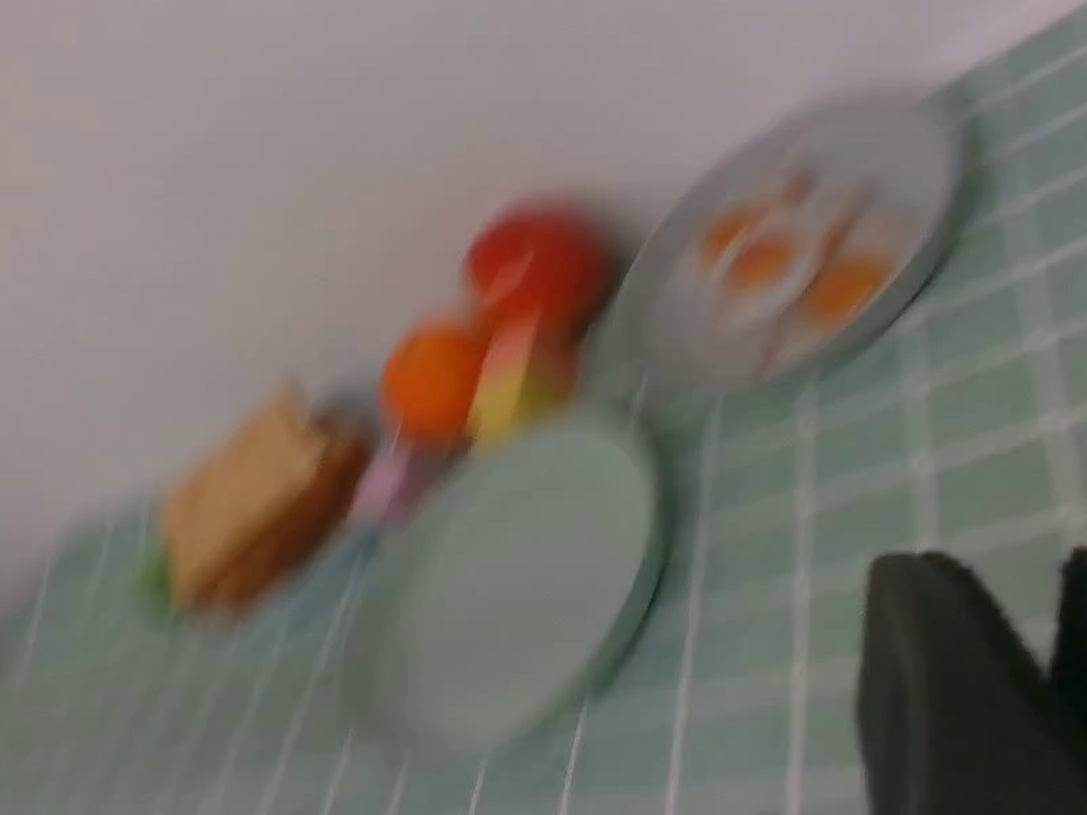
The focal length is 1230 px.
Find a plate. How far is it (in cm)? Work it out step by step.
Pixel: (515, 575)
Edge pixels: (380, 736), (645, 450)
Size in pixels = sqrt((645 - 380)**2 + (736 - 450)**2) = 390 px
Actual size ~ 17.6 cm
Distance from the camera = focal length * actual size / size in pixels = 1230 * 17.6 / 390 = 55.5 cm
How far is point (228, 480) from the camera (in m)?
0.713
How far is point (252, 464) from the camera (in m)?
0.707
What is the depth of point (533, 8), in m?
0.588
